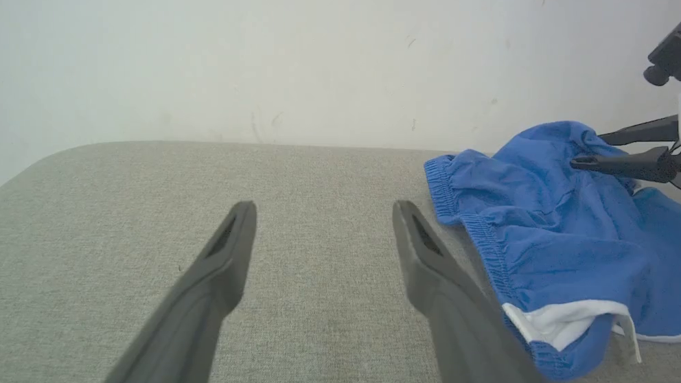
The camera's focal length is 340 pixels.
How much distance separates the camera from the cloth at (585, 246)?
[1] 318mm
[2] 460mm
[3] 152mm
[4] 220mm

4

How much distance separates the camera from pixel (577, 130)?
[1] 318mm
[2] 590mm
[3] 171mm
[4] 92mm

1

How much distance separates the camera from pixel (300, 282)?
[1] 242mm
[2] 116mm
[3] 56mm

1

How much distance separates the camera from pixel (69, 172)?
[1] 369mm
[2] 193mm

1

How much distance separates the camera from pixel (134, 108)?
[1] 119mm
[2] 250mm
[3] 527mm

3

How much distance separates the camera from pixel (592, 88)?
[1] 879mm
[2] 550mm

2

